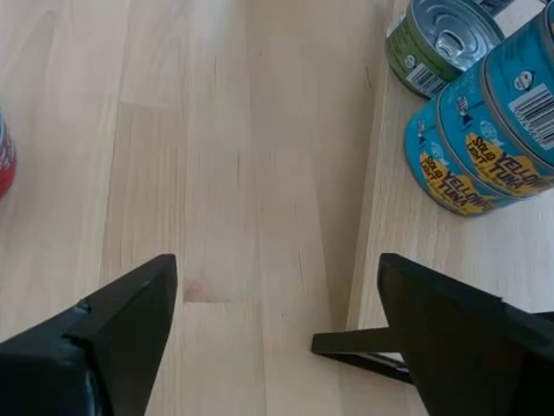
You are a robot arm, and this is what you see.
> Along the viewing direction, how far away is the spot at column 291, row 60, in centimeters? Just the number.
33.1
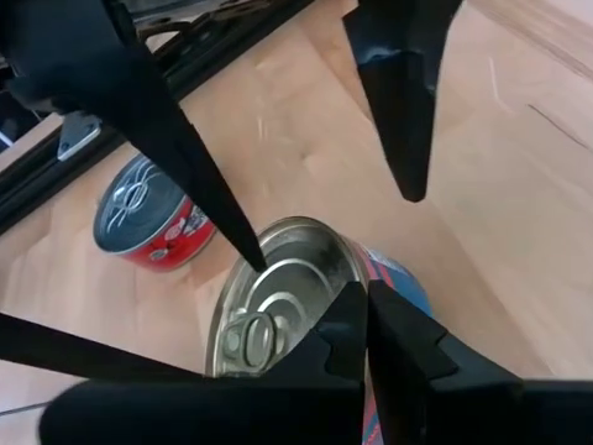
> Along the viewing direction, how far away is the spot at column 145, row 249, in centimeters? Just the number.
23.5
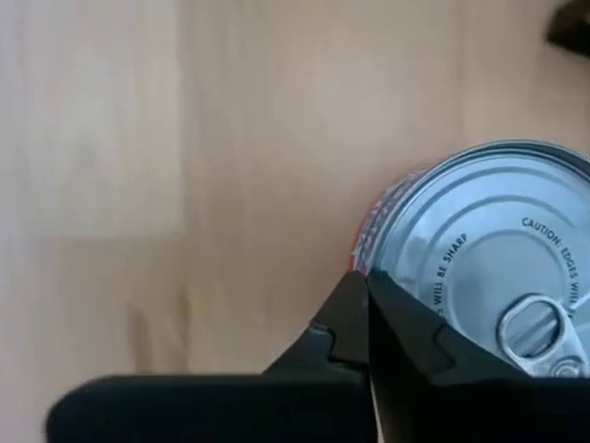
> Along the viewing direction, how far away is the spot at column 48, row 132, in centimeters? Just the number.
14.0
